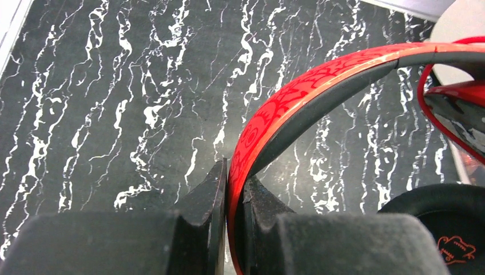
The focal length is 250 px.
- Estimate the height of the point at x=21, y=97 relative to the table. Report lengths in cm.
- 0.0 centimetres
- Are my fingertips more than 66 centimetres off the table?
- No
